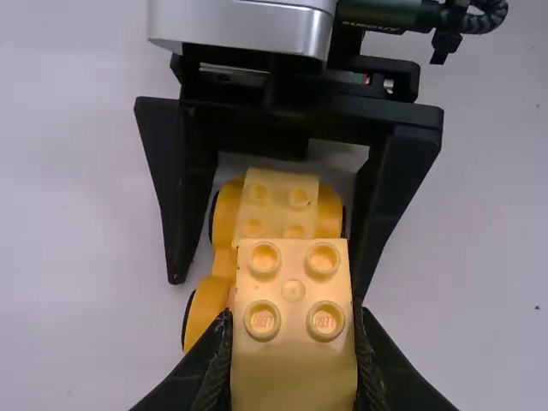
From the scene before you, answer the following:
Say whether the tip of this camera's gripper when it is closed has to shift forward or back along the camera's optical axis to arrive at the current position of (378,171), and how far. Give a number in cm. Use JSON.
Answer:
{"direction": "forward", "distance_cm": 3.6}

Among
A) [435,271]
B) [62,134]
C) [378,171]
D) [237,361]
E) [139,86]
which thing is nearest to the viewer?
[237,361]

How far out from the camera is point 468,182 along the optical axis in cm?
19.4

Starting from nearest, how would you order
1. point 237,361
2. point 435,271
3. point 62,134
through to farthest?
point 237,361, point 435,271, point 62,134

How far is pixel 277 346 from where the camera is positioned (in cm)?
8.4

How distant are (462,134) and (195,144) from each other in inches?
6.63

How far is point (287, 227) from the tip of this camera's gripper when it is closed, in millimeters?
46

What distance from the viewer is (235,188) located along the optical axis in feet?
0.488

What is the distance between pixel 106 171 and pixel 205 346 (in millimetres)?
151

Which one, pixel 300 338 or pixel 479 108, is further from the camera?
pixel 479 108

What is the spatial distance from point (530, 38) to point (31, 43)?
1.241 feet

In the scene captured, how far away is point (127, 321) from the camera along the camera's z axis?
0.150m

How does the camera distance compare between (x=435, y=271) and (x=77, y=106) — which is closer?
(x=435, y=271)

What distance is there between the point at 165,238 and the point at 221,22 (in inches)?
3.47

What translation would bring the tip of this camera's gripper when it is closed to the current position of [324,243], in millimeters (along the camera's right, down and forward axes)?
(12, -25, 0)

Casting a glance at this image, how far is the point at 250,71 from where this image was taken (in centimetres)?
13.5

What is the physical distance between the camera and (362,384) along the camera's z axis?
75mm

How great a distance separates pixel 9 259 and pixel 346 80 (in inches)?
6.98

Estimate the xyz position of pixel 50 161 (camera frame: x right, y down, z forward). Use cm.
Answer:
(-13.2, -2.7, 19.0)

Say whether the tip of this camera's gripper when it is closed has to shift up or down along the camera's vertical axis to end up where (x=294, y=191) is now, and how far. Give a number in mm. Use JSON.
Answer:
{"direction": "up", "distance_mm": 42}

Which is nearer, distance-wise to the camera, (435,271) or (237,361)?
(237,361)

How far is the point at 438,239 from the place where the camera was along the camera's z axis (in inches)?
6.93

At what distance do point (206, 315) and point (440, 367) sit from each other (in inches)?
4.14

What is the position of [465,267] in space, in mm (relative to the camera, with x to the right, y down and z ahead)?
(94, 30, 169)

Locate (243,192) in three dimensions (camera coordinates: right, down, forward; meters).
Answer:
(-0.016, -0.007, 0.140)

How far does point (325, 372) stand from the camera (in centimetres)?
8.3

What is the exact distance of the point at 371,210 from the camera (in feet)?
0.437
